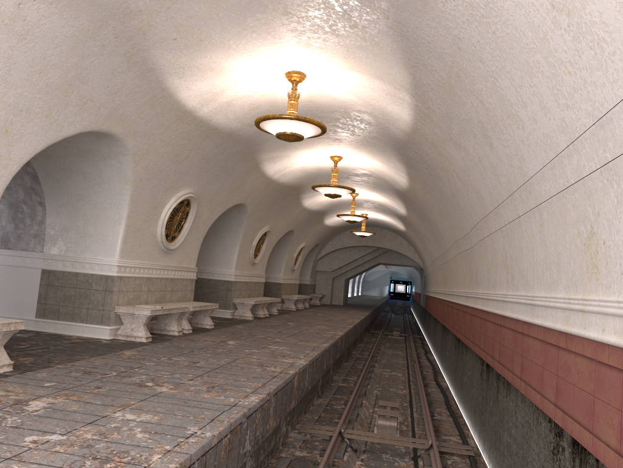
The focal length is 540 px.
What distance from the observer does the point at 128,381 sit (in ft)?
17.9

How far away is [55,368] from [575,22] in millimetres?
5676

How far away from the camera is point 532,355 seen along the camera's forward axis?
4853mm

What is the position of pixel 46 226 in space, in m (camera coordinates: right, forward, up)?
(-4.26, 8.67, 0.11)

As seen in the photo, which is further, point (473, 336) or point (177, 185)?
point (177, 185)

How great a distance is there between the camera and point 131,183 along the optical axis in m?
8.18

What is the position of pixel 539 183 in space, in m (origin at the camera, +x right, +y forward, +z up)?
(1.84, 4.36, 0.41)

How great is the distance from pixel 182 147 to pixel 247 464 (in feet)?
16.9

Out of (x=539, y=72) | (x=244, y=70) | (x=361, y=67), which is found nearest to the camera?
(x=539, y=72)

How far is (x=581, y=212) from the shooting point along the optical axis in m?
3.54

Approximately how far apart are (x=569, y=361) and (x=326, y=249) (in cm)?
2290

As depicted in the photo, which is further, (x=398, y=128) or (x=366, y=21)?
(x=398, y=128)

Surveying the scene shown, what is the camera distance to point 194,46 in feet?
21.1

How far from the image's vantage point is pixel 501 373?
621 cm

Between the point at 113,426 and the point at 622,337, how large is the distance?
3.38 m

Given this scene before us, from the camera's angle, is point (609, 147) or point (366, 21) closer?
point (609, 147)

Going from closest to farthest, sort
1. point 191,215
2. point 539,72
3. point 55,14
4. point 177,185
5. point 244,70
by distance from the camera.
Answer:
1. point 539,72
2. point 55,14
3. point 244,70
4. point 177,185
5. point 191,215

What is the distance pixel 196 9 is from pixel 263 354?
191 inches

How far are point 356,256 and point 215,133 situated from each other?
1888 centimetres

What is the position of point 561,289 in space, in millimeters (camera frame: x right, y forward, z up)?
(1885, 4073, -420)

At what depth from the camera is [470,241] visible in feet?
29.0

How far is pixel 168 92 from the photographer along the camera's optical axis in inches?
282

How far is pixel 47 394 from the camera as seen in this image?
15.3 feet
